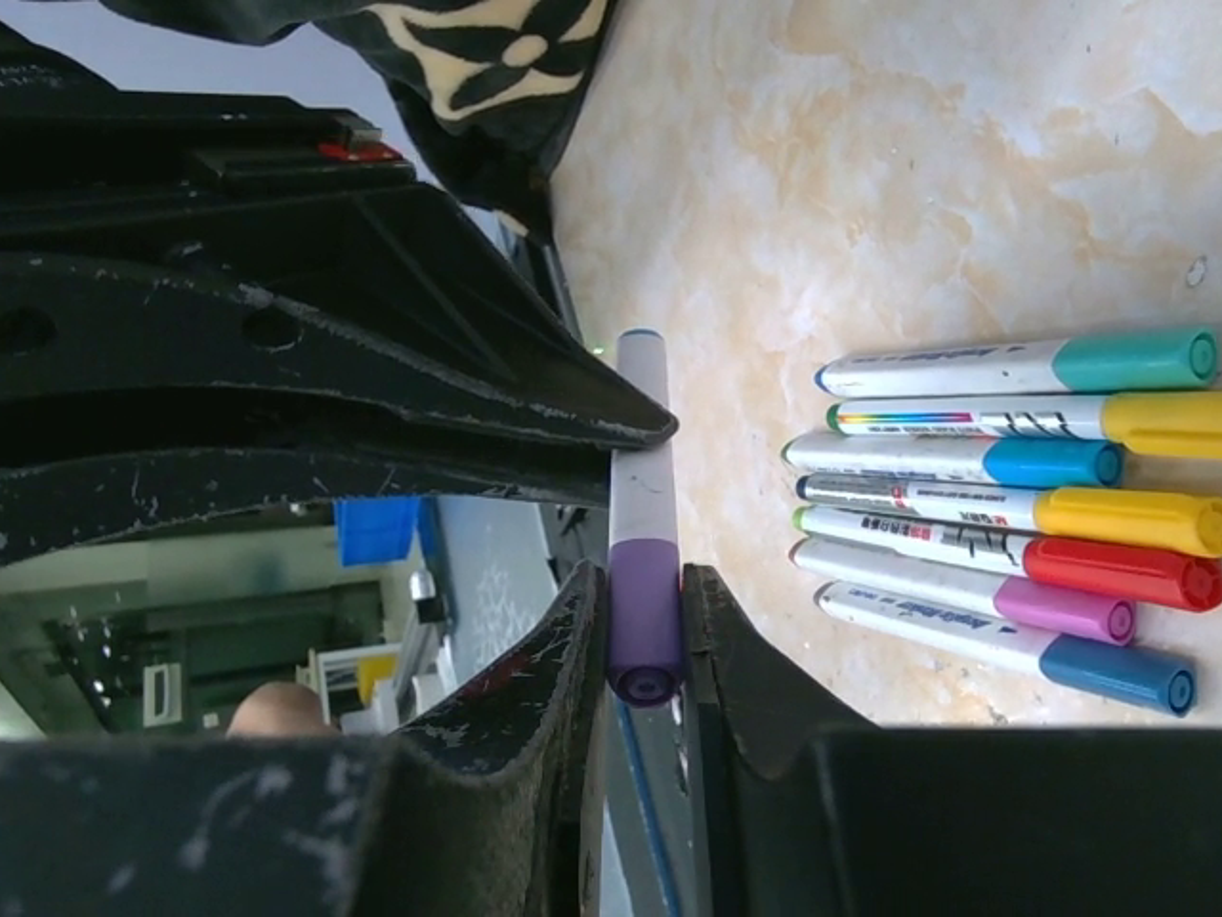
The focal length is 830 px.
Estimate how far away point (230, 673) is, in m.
4.91
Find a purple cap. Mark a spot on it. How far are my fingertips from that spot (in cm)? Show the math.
Where the fingertips would meet: pixel (656, 578), depth: about 14.9 cm
Purple cap: pixel (1062, 610), depth: about 19.0 cm
Ahead = object depth - fingertip depth = 19.0 - 14.9 = 4.1 cm
Right of the fingertips: about 9.3 cm
Down from the fingertips: about 1.3 cm
Total distance = sqrt(ahead^2 + right^2 + down^2) = sqrt(4.1^2 + 9.3^2 + 1.3^2) = 10.2 cm
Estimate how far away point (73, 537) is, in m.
0.14
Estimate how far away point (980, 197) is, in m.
0.22
